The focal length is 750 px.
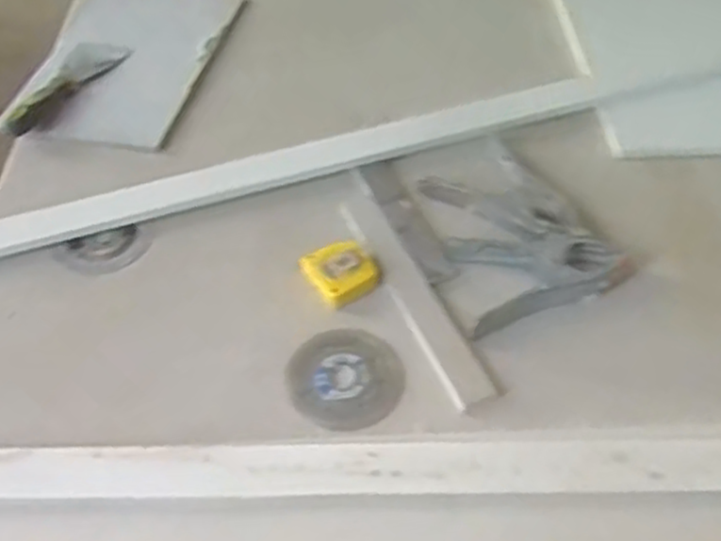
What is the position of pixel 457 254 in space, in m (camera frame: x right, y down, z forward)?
(0.089, -0.014, 0.691)

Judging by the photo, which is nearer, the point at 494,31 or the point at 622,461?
the point at 622,461

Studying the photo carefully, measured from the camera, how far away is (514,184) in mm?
741

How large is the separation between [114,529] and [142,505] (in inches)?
0.99

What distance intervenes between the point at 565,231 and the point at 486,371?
16.1 centimetres

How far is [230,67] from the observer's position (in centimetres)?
91.2

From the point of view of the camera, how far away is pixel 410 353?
0.629 m

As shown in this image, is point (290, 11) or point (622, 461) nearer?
point (622, 461)

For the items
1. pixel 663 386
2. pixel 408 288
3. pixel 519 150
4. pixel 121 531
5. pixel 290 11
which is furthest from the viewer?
pixel 290 11

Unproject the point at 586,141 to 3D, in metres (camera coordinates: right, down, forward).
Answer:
(0.239, -0.136, 0.795)

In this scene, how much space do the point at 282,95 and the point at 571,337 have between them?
0.463 meters

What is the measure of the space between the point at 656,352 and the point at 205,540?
0.384m

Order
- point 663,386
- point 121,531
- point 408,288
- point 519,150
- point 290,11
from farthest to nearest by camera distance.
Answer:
point 290,11
point 519,150
point 408,288
point 663,386
point 121,531

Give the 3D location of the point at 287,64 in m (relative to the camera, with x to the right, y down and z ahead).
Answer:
(-0.090, -0.255, 0.923)

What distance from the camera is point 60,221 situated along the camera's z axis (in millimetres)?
742

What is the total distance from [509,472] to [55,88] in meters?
0.654

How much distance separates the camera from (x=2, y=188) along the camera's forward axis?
76.8 cm

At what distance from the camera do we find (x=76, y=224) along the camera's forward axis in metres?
0.739

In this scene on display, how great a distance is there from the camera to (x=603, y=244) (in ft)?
2.192

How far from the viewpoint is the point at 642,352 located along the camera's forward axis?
0.616 m

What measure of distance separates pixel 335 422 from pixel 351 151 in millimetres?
301

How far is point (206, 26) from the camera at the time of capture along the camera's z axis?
3.068 feet
